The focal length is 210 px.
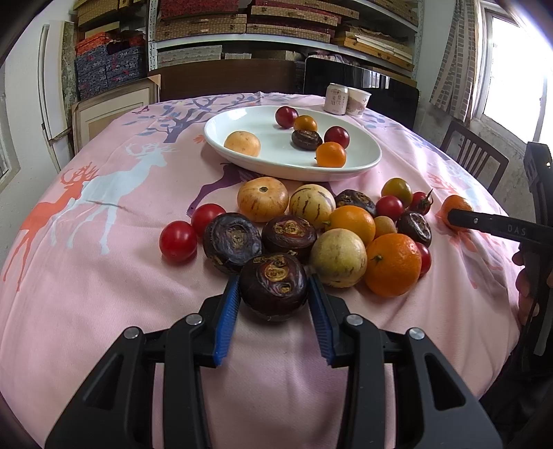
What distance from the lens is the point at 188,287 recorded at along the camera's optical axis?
0.421 ft

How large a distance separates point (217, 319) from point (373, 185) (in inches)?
9.53

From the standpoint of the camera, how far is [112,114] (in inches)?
33.51

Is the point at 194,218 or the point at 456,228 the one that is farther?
the point at 456,228

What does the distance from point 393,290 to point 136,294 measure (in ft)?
0.556

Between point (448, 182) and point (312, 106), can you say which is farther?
point (312, 106)

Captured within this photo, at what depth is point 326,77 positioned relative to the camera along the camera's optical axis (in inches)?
40.17

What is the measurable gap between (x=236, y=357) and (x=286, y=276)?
2.09 inches

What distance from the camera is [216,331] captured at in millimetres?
71

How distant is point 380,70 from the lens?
104.4cm

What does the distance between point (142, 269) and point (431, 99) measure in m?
1.873

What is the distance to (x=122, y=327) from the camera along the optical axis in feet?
0.325

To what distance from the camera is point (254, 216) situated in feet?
0.553

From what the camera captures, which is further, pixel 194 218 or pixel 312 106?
pixel 312 106

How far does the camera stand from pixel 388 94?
3.693 feet

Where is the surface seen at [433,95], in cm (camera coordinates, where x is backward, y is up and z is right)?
(-101.6, 99.8, 120.5)

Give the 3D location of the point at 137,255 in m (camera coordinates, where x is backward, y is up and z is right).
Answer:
(-0.140, -0.021, -0.105)

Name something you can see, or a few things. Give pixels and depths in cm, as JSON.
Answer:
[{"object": "white oval plate", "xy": [249, 117], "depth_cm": 34.0}, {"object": "dark purple round fruit", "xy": [274, 282], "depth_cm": 10.7}]
